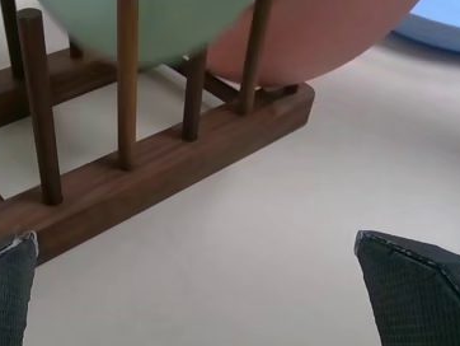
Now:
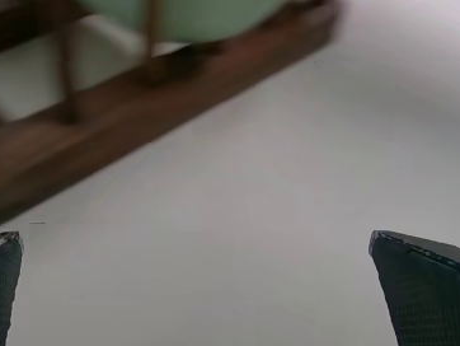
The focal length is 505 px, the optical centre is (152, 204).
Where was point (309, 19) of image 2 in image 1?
[280, 106]
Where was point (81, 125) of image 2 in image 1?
[62, 206]
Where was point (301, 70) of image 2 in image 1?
[275, 151]
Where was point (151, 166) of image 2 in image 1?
[127, 242]
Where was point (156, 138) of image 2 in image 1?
[134, 215]
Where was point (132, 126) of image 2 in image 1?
[110, 206]
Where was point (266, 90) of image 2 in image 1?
[240, 170]
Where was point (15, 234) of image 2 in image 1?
on the gripper
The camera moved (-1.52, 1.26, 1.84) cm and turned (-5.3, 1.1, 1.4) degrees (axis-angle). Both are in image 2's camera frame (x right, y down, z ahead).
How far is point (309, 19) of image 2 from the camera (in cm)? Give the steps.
In image 1: (280, 106)
Lens distortion: small
With the camera's turn undone = (280, 106) rotated by (5.3, -1.1, -1.4) degrees = (269, 54)
Shift in x = 269 - 309 = -40 px
Pixels from centre = 269 - 152 = 117 px
Depth = (focal length * move right - pixels from centre * move ahead) / shift = (505 * (-1.52) - 117 * 1.84) / (-40) = (-767.6 - 215.28) / (-40) = -982.88 / (-40) = 24.6 cm
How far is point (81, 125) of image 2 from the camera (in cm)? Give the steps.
In image 1: (62, 206)
Lens distortion: small
With the camera's turn undone = (62, 206) rotated by (5.3, -1.1, -1.4) degrees = (51, 161)
Shift in y = 161 - 125 = 36 px
Pixels from centre = 161 - 204 = -43 px
Depth = (focal length * move down - pixels from centre * move ahead) / shift = (505 * 1.26 - (-43) * 1.84) / 36 = (636.3 - (-79.12)) / 36 = 715.42 / 36 = 19.9 cm
